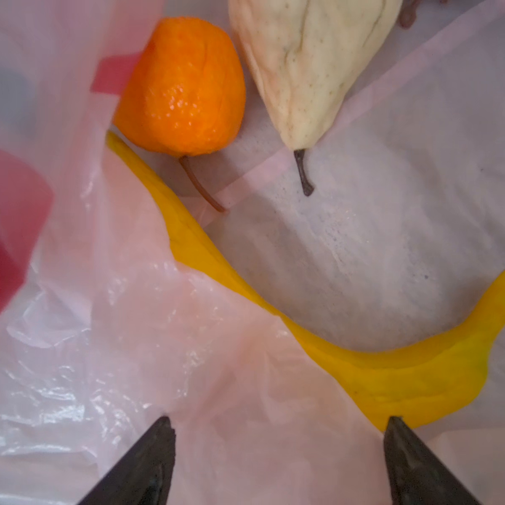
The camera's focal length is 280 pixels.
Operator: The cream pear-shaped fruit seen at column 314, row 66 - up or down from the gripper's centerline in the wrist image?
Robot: up
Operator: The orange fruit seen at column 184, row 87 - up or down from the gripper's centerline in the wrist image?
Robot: up
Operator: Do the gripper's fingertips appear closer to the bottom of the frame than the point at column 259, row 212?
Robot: yes
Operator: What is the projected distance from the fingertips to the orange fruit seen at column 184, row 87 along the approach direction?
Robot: 2.5 inches
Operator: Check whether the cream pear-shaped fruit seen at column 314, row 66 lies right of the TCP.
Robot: yes
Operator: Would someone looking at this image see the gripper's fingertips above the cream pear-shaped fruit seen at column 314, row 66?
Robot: no
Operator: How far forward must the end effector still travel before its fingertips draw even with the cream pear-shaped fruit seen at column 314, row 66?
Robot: 2.8 inches
